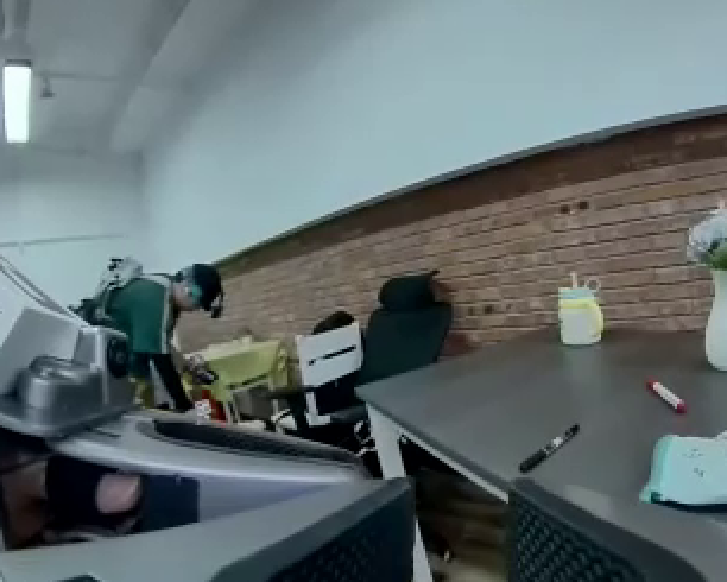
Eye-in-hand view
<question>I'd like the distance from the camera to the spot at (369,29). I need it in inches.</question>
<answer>roughly 63.7 inches</answer>
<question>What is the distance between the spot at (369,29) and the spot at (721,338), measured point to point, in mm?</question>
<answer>roughly 1944 millimetres</answer>
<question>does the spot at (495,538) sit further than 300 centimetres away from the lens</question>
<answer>no</answer>
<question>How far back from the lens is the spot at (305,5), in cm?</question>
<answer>roughly 193.9 centimetres</answer>
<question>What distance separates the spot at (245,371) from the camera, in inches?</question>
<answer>roughly 90.9 inches</answer>
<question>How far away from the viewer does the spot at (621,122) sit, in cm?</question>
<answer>roughly 91.9 centimetres</answer>
